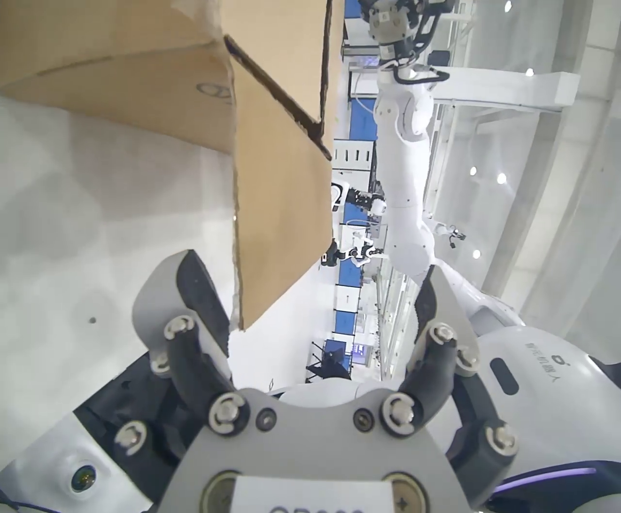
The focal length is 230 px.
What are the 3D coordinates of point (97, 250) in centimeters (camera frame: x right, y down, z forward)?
(-19.1, -0.5, 19.5)

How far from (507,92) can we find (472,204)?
271.6 centimetres

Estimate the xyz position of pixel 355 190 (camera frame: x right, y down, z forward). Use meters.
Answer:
(0.394, -0.636, 2.240)

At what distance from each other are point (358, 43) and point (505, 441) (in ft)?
18.535

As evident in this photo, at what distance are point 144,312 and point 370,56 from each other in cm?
563.6

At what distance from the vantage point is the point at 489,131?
531.5 centimetres

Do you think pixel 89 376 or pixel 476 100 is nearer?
pixel 89 376

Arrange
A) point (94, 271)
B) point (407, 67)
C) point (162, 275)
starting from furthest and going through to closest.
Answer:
point (407, 67) > point (94, 271) > point (162, 275)

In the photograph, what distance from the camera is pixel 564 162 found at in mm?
3954

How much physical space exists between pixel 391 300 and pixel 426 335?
6054 mm

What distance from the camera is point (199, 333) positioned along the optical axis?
0.077m

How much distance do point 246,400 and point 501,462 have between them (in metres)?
0.071

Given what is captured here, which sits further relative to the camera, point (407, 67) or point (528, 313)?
point (528, 313)

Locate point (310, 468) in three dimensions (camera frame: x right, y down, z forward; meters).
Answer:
(-0.001, 0.049, 0.051)

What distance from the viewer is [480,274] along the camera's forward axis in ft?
19.655

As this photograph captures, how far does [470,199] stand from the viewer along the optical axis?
604.0 centimetres

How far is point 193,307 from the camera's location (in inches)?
3.40

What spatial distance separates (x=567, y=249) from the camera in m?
4.042

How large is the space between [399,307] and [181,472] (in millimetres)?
6110

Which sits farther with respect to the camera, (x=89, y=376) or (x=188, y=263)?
(x=89, y=376)

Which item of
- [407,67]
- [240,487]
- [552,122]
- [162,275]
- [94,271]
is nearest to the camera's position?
[240,487]

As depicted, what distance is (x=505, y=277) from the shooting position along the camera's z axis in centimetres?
512.8

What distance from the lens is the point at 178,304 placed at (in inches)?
3.18
